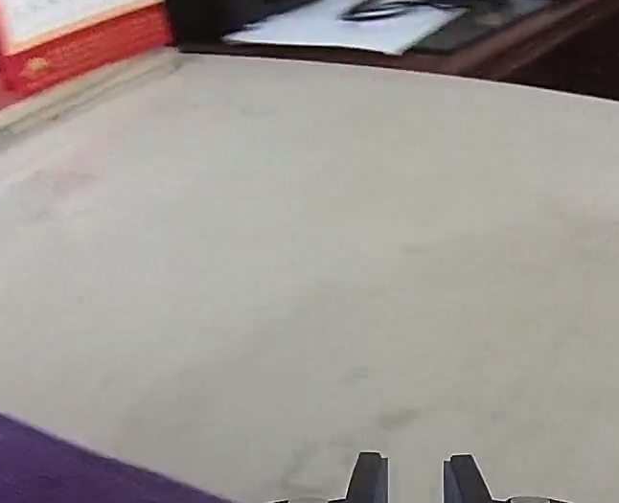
The spot at pixel (325, 216) closer than the spot at pixel (569, 344)?
a. No
b. Yes
a
which is deeper the spot at pixel (145, 238) or the spot at pixel (294, 324)
a. the spot at pixel (145, 238)
b. the spot at pixel (294, 324)
a
What's the distance to the spot at pixel (360, 427) from the camera position?
a. 243 mm
b. 132 mm
a
The spot at pixel (0, 485) to the spot at pixel (145, 238), how far?
a. 190 mm
b. 375 mm
a
nearer the camera? the spot at pixel (0, 485) or the spot at pixel (447, 114)
a. the spot at pixel (447, 114)
b. the spot at pixel (0, 485)
b
